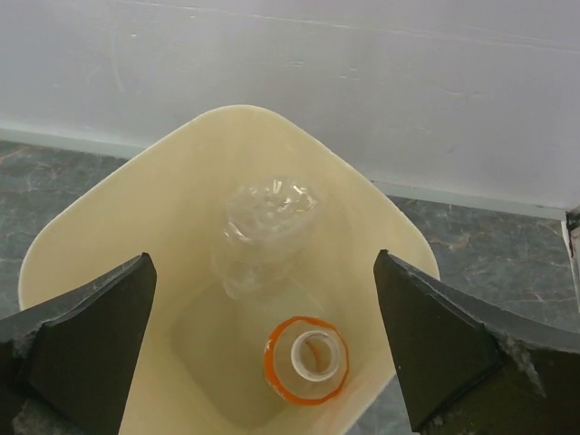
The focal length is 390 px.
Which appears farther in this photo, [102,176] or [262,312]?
[102,176]

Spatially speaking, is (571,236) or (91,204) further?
(571,236)

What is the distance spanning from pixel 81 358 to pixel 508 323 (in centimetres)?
9.6

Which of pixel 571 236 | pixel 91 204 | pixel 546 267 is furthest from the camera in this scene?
pixel 571 236

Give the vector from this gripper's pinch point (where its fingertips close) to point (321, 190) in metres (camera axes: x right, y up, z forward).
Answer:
(0.033, 0.038, 0.150)

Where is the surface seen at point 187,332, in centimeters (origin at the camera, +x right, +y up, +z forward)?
(-12.0, -13.3, 44.8)

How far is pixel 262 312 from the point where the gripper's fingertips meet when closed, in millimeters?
314

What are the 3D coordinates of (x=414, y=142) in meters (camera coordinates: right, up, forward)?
(0.151, 0.091, 0.487)

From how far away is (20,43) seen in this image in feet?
1.412

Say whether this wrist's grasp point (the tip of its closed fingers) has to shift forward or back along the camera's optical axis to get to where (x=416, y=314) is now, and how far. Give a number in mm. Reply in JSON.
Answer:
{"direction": "back", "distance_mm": 38}

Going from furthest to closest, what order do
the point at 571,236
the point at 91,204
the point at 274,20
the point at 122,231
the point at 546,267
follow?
the point at 571,236 → the point at 546,267 → the point at 274,20 → the point at 122,231 → the point at 91,204

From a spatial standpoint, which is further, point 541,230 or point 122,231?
point 541,230

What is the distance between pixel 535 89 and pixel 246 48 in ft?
0.934

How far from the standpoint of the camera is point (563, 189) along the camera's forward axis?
1.722 feet

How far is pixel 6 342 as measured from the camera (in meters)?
0.066

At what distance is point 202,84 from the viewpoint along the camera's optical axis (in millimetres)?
452

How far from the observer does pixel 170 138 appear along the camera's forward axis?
264mm

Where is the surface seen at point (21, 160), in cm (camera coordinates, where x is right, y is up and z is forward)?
(-40.0, 8.5, 55.8)

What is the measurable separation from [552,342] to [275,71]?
1.296 feet

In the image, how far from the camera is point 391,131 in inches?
18.79

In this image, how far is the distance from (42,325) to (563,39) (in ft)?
1.384

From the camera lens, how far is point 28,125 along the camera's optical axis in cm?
57.8

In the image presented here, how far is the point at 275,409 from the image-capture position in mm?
419

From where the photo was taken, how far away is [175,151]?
276 mm

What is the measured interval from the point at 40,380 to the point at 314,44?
37.5 centimetres

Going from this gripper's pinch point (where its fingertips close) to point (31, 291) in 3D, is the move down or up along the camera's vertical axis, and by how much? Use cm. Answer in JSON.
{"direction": "down", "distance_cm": 2.6}

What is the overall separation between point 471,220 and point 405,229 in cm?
34.1
